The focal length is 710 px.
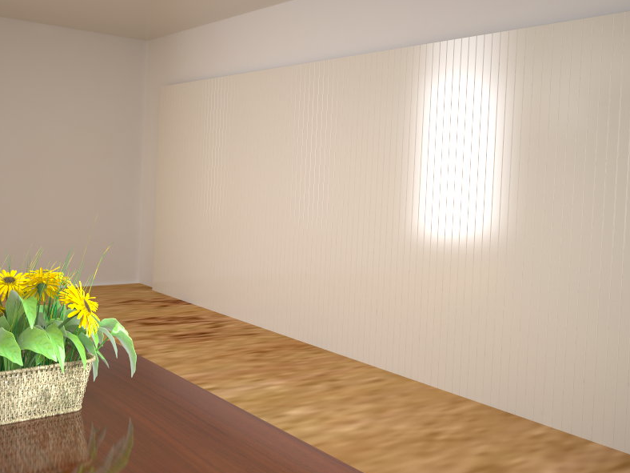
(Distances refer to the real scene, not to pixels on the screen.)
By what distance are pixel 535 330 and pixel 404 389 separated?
828 mm

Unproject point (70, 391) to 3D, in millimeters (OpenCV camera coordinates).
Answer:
(-383, 242, 1113)

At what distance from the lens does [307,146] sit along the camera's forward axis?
193 inches

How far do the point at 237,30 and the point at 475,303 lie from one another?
3.16 m

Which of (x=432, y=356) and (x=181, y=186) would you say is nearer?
(x=432, y=356)

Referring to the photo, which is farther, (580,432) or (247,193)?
(247,193)

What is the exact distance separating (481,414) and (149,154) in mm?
4499

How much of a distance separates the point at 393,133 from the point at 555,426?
6.05 ft

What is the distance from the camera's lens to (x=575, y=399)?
3404mm

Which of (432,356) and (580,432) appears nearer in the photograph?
(580,432)

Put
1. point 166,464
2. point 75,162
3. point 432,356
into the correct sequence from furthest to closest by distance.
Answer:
1. point 75,162
2. point 432,356
3. point 166,464

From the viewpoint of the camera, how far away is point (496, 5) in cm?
375

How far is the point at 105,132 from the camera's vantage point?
22.3ft

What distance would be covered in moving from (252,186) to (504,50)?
240 centimetres

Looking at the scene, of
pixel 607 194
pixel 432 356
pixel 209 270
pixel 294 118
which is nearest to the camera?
pixel 607 194

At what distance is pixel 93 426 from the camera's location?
1.07 meters

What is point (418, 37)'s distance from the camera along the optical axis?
4188 millimetres

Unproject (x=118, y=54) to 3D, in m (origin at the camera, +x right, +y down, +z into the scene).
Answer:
(-1.94, -1.80, 6.82)

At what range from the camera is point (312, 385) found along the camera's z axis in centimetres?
398

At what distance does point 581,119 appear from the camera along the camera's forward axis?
3.33 meters

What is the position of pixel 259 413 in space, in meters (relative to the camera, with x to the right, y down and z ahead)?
(-0.27, 0.85, 3.47)

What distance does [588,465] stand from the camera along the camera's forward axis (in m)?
3.06

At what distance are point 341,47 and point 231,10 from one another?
4.24 ft
